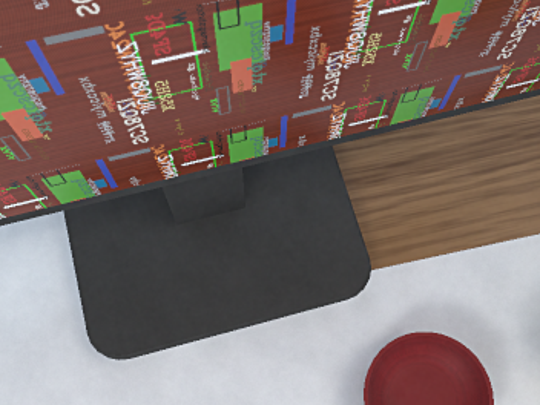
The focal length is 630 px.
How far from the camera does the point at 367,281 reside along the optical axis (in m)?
0.477

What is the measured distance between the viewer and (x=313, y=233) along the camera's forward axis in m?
0.489

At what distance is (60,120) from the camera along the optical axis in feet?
0.992

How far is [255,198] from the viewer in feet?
1.640

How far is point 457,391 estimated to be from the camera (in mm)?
453

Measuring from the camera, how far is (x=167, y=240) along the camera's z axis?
19.15 inches

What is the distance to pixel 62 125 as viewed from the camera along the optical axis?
0.306m

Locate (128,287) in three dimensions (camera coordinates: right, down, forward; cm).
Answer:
(-10.6, 6.4, 47.2)

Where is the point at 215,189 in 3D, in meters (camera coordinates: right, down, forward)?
(-0.038, -0.009, 0.449)

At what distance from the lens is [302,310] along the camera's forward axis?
1.540ft

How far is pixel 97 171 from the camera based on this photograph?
0.357m

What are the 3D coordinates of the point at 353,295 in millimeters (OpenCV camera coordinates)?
(64, 71, 473)
